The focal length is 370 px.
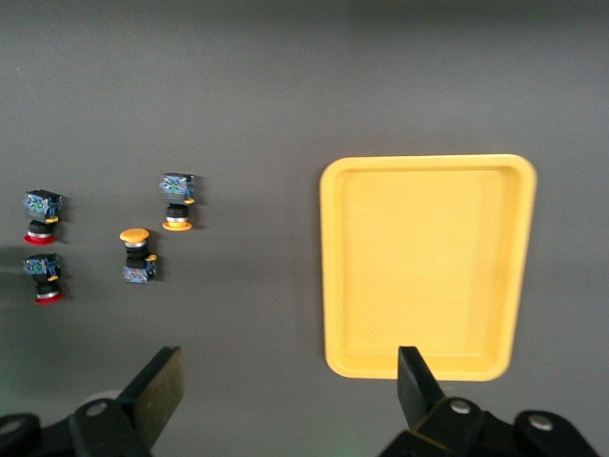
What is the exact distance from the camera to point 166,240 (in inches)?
22.21

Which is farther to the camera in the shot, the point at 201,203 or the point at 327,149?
the point at 201,203

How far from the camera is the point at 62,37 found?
0.490 m

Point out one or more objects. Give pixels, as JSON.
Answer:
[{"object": "yellow tray", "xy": [428, 362]}]

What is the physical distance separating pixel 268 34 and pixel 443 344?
0.506m

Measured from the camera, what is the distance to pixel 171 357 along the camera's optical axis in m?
0.141

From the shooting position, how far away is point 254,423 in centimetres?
65.3

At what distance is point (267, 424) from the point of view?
64.9 centimetres

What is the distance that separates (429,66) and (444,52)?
2.3cm

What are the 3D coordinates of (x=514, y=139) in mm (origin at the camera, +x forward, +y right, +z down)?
(469, 266, -116)

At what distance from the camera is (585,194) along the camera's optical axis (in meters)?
0.480

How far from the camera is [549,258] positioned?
0.510m

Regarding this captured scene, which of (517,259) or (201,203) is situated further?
(201,203)

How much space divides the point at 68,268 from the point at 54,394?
27.1cm

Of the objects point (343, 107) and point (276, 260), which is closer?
point (343, 107)

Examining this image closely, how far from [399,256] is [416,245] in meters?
0.029

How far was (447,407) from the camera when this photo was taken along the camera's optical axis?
4.12 inches

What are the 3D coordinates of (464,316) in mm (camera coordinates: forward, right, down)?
(547, 235, 129)
